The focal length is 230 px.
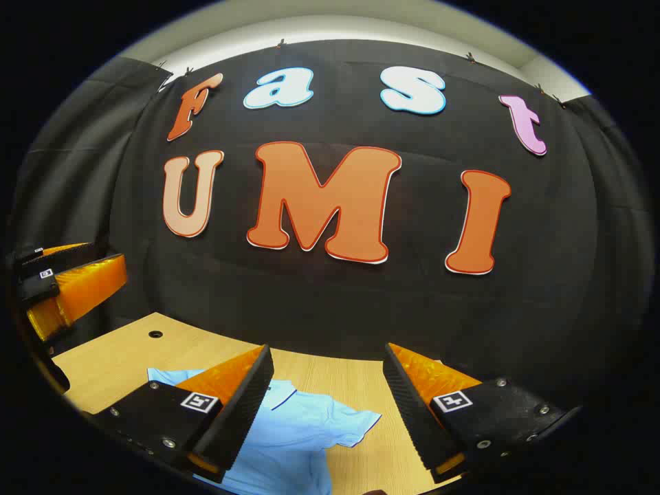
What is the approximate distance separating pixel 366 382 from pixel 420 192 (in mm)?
568

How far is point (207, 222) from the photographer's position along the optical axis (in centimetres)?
56.4

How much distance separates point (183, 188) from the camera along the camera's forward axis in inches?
22.78

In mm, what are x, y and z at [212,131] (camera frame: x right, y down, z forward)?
(-384, -440, 557)

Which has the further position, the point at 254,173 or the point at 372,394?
the point at 254,173

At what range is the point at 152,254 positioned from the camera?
60.1 centimetres

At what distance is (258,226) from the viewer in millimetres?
541

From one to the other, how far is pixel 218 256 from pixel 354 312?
41.7 cm

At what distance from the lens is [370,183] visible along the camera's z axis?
19.79 inches

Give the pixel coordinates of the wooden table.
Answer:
(111, 357)

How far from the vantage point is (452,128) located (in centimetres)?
47.4

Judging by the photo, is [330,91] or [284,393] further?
[330,91]

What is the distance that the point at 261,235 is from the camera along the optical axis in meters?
0.54

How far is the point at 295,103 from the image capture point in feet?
1.72

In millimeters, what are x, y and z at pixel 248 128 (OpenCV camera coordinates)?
(-243, -411, 540)

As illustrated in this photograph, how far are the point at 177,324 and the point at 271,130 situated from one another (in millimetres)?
794

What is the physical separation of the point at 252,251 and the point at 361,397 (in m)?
0.51

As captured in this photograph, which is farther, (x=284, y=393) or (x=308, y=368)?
(x=308, y=368)
